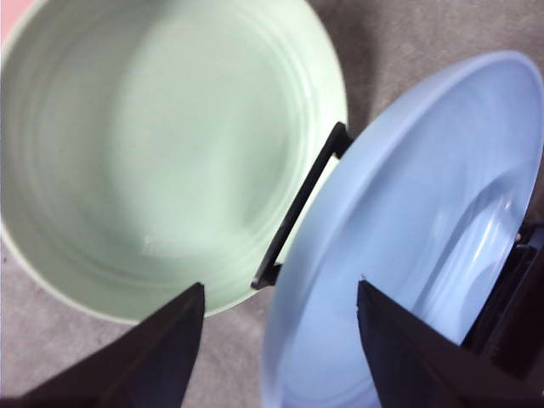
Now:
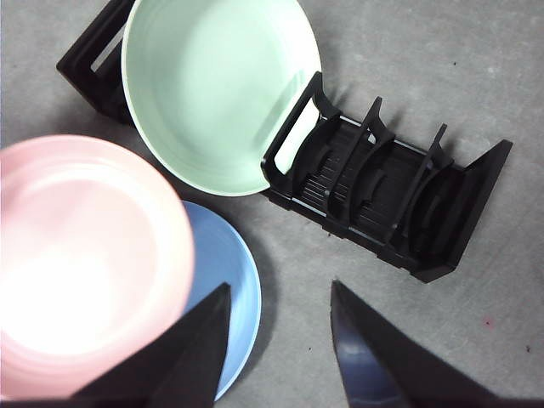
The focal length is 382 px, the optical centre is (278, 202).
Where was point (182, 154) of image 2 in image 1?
[133, 276]
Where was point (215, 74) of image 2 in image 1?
[173, 138]
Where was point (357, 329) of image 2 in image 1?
on the gripper
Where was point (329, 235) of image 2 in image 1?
hidden
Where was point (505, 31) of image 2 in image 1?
out of view
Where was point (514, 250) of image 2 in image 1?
out of view
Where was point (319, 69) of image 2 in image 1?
[341, 105]
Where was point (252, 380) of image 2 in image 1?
out of view
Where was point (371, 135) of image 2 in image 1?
hidden
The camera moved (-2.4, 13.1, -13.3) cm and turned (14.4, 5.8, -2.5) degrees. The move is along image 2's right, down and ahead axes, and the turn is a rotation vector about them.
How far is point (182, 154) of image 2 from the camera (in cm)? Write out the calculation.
Same point in image 1: (133, 276)
Lens distortion: small
Corrected for the turn = (133, 276) rotated by (-14.4, -5.8, 2.5) degrees = (66, 381)
Parallax in y = 381 - 154 = 227 px
Pixels from centre = 381 - 202 = 179 px
Depth = (focal length × move down - pixels from centre × move ahead) / parallax = (382 × 13.1 - 179 × (-13.3)) / 227 = (5004.2 - (-2380.7)) / 227 = 7384.9 / 227 = 32.5 cm
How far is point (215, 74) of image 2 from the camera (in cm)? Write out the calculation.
Same point in image 1: (173, 138)
Lens distortion: small
Corrected for the turn = (173, 138) rotated by (-14.4, -5.8, 2.5) degrees = (132, 229)
Parallax in y = 229 - 74 = 155 px
Pixels from centre = 229 - 202 = 27 px
Depth = (focal length × move down - pixels from centre × move ahead) / parallax = (382 × 13.1 - 27 × (-13.3)) / 155 = (5004.2 - (-359.1)) / 155 = 5363.3 / 155 = 34.6 cm
